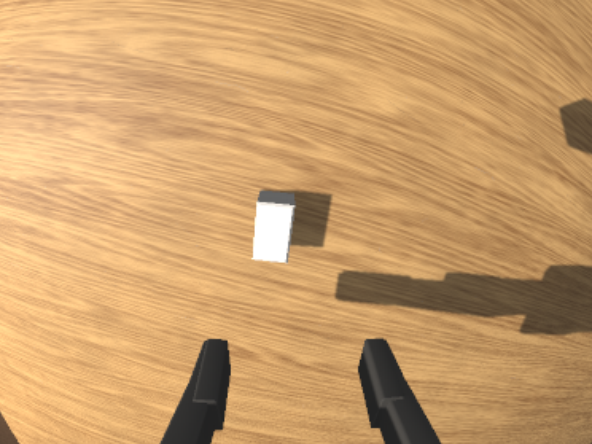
**For the next grasp on the block at [272, 226], shift left or shift right?**
That's left.

**Please find the distance between point [482, 85] and the gripper's fingertips.**
0.182 metres from the fingertips.

**Shift needed to aim at point [342, 26], excluding any forward motion?**
I'd say 0.024 metres right and 0.148 metres up.

**How deep is the block at [272, 226] relative to the fingertips, in the gripper's pointing direction?**
0.048 metres more.

